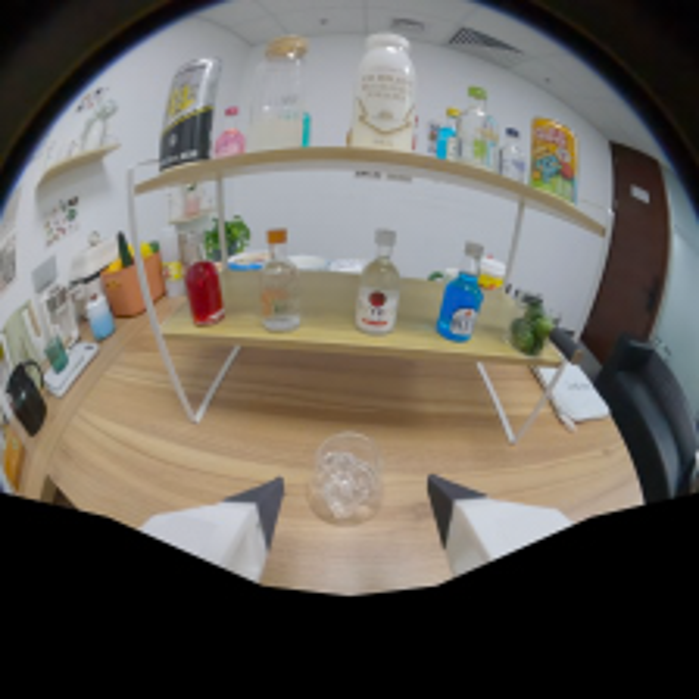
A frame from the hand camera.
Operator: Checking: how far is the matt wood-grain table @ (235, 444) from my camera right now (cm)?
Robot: 32.8 centimetres
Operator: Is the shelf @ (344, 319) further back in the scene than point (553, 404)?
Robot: no
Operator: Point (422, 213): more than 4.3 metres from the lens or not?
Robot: no
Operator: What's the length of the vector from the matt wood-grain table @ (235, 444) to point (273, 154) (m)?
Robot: 0.335 metres
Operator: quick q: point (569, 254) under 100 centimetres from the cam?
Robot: no
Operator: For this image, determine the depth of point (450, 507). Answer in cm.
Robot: 9.2 centimetres
